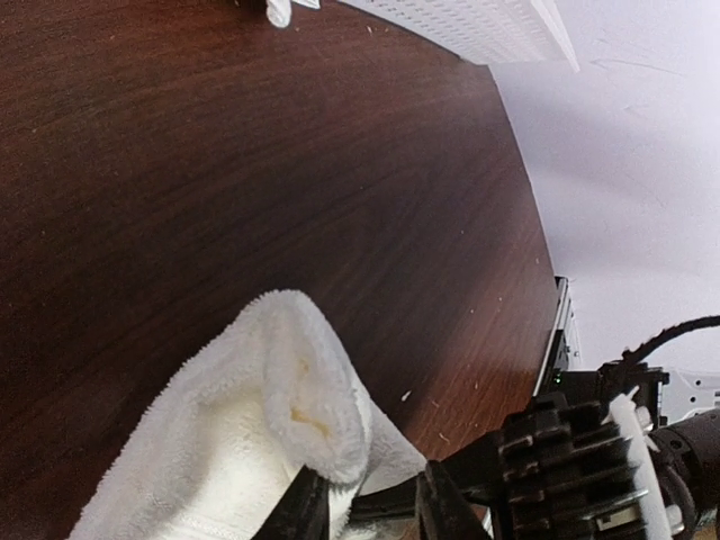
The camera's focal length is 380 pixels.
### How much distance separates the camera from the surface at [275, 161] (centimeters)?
The surface at [275, 161] sits about 15 cm away.

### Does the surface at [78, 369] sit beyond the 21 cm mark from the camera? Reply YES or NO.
NO

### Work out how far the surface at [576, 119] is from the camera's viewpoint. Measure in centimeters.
I'd estimate 42 cm.

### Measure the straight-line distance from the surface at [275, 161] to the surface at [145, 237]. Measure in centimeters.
My estimate is 7 cm.

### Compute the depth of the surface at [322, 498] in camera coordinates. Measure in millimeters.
It's 84 mm away.

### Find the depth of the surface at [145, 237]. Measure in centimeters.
It's about 11 cm away.

